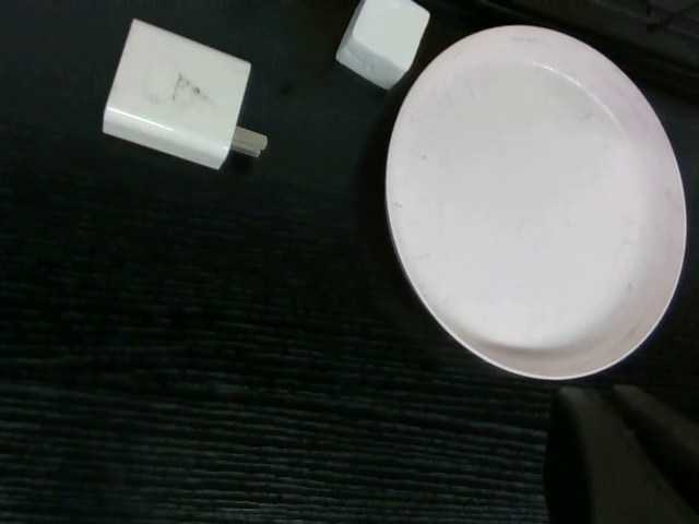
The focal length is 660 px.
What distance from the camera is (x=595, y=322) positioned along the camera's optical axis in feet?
1.234

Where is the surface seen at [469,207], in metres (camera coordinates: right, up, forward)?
(0.068, 0.035, 0.362)

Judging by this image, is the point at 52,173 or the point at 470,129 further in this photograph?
the point at 470,129

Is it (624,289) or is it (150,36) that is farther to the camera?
(624,289)

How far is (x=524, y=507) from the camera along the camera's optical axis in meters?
0.343

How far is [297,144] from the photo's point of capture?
0.335 m

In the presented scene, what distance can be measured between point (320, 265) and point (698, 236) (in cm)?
25.3

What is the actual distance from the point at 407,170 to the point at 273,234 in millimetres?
81

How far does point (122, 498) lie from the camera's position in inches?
10.95

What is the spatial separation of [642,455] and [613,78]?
359mm

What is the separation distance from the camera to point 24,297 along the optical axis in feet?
0.913

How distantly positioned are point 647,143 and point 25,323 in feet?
1.164

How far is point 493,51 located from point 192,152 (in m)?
0.181

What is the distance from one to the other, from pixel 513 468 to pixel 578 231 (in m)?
0.140

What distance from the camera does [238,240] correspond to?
315 mm

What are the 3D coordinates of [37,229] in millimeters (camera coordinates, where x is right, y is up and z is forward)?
(-132, 18, 284)

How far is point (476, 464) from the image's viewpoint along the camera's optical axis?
1.110ft

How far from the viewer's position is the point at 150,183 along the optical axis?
30.5 cm

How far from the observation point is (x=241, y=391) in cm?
30.3

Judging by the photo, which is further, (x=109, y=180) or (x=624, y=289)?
(x=624, y=289)

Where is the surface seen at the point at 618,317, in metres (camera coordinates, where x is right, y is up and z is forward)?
(0.156, -0.026, 0.380)
